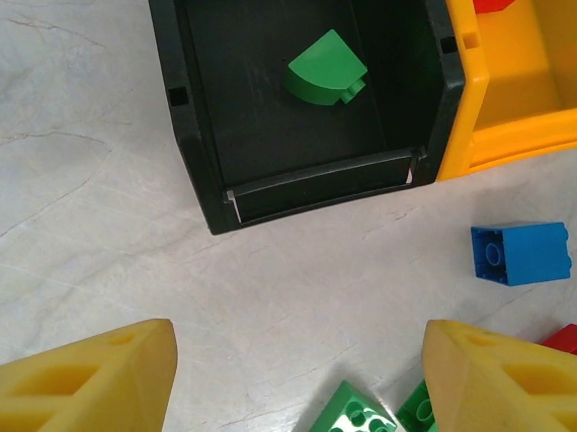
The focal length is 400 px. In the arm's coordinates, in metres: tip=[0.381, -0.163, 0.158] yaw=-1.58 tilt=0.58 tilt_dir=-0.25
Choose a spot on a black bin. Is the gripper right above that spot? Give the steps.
Black bin: pixel (196, 130)
Where the gripper would land: (261, 278)
Offset right in the image: about -0.030 m
Offset up in the image: about 0.064 m
Image right, in the arm's axes = (cos(yaw), sin(yaw)) = (cos(-1.58), sin(-1.58)) = (-0.009, -1.000)
Image up, in the arm's axes = (-sin(yaw), cos(yaw)) = (1.000, -0.009)
Move = offset right * image right + offset up * image up = -0.030 * (-0.009, -1.000) + 0.064 * (1.000, -0.009) = (0.064, 0.029) m
Goal = tip + move = (0.381, -0.163) + (0.064, 0.029) = (0.445, -0.134) m
Length of the move = sqrt(0.064^2 + 0.029^2) = 0.070 m
Lined up (within 0.02 m)? 0.070 >= 0.02, so no
